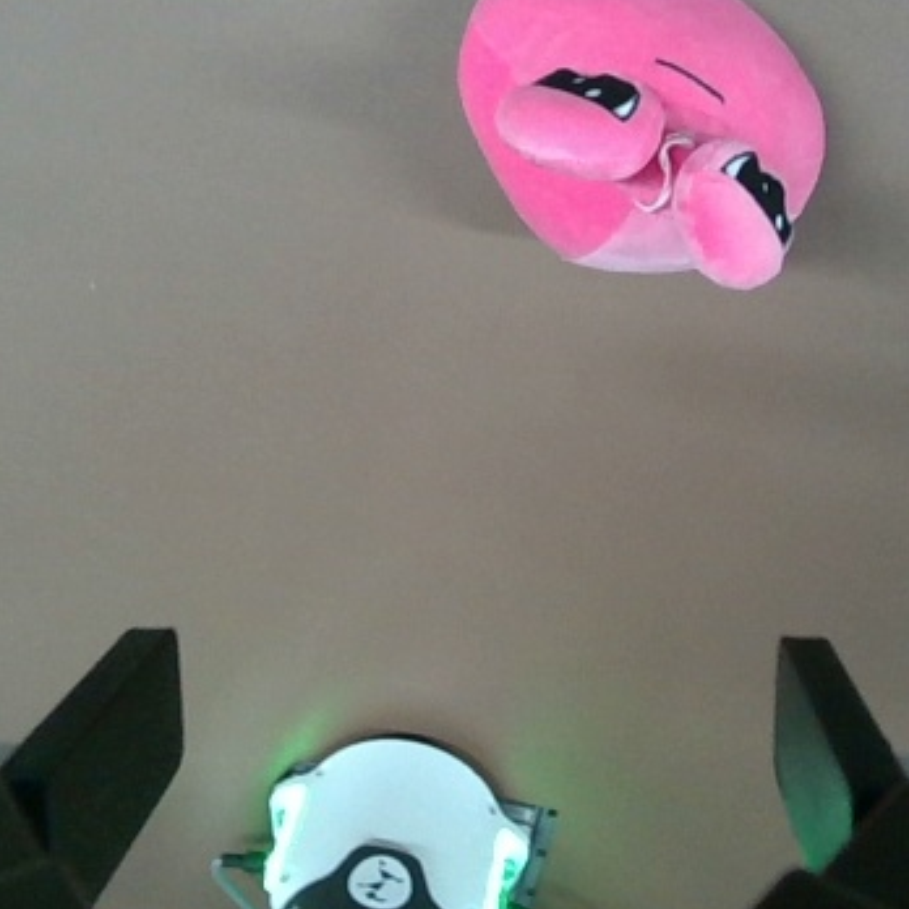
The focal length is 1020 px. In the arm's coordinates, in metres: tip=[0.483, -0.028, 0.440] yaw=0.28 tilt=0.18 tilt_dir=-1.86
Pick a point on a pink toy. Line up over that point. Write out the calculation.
Pink toy: at (643, 116)
Spot straight below the gripper: (596, 246)
Error right in the picture ≈ 0.027 m
Error up in the picture ≈ 0.082 m
Picture right, in the arm's axes = (cos(yaw), sin(yaw)) = (cos(0.28), sin(0.28)) = (0.961, 0.276)
Picture up, in the arm's axes = (-sin(yaw), cos(yaw)) = (-0.276, 0.961)
Move = error right × picture right + error up × picture up = 0.027 × (0.961, 0.276) + 0.082 × (-0.276, 0.961) = (0.003, 0.086) m
Target = tip + move = (0.483, -0.028) + (0.003, 0.086) = (0.486, 0.058) m
Length of the move = √(0.003² + 0.086²) = 0.086 m
Lined up before moving (within 0.02 m)? 0.086 ≥ 0.02, so no
